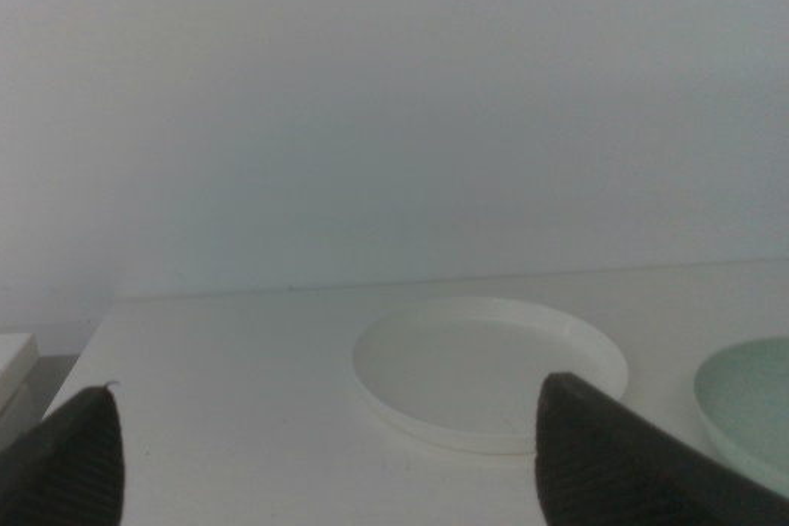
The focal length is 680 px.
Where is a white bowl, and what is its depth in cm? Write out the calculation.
Position in the image: (487, 371)
Opposite edges: (353, 367), (627, 384)
Span in pixels = √((627 − 353)² + (384 − 367)²) = 275 px
Actual span ≈ 18.0 cm
Depth = focal length × actual span / span in pixels = 680 × 18.0 / 275 = 44.5 cm
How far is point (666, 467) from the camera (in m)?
0.084
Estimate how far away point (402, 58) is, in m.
0.576
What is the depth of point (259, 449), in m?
0.426
